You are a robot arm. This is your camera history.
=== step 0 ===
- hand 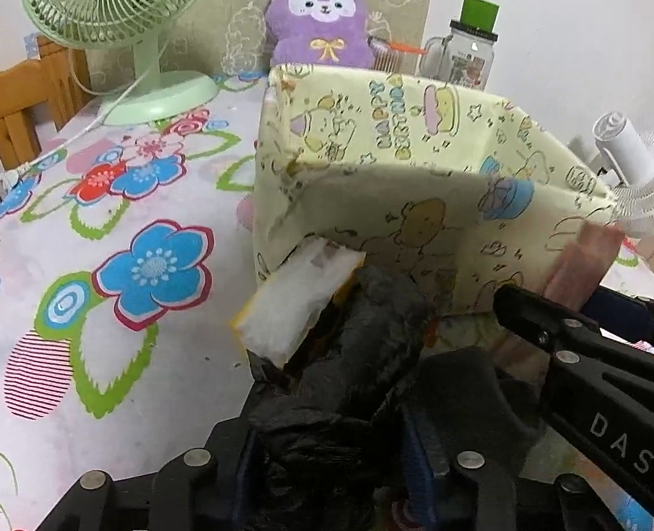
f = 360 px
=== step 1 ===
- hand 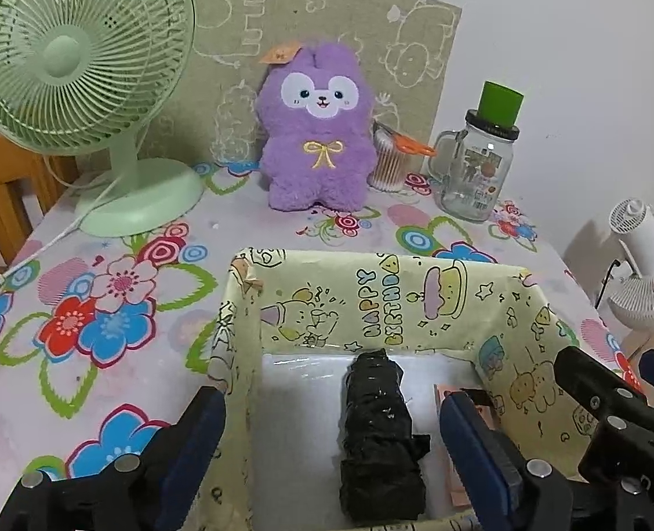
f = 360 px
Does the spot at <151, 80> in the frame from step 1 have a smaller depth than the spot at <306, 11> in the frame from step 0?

yes

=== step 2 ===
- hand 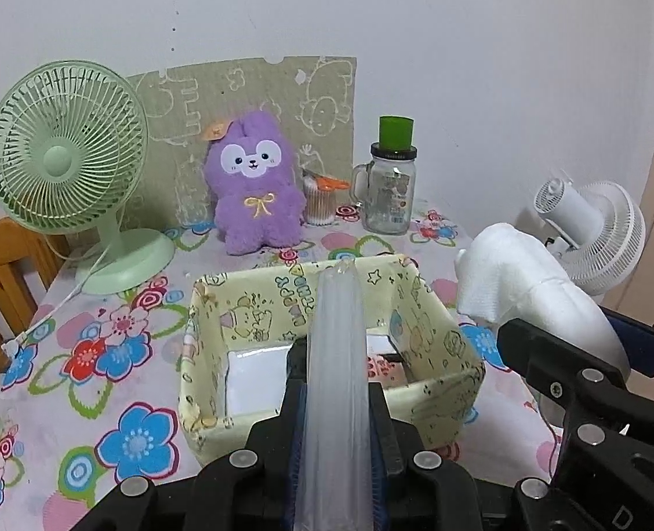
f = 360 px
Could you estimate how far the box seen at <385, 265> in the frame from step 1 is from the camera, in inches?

8.1 inches

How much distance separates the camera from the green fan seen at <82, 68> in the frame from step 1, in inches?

7.8 inches

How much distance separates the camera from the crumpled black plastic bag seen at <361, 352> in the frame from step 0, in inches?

3.8 inches

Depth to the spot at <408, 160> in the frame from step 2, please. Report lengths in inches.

20.1 inches

